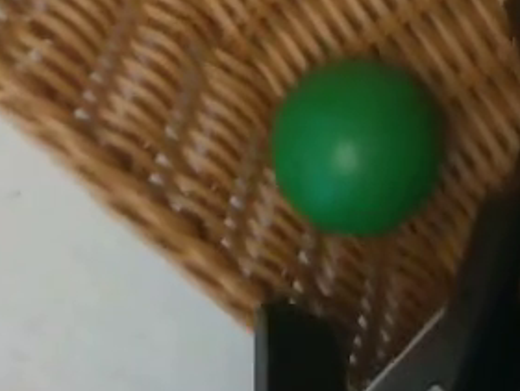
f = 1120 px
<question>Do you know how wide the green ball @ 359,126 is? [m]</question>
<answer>That'd be about 0.04 m.</answer>
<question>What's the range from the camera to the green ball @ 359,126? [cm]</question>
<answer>Roughly 27 cm from the viewpoint.</answer>
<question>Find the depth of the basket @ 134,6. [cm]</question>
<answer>28 cm from the camera.</answer>
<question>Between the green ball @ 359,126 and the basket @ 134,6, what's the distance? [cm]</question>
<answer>7 cm or so.</answer>
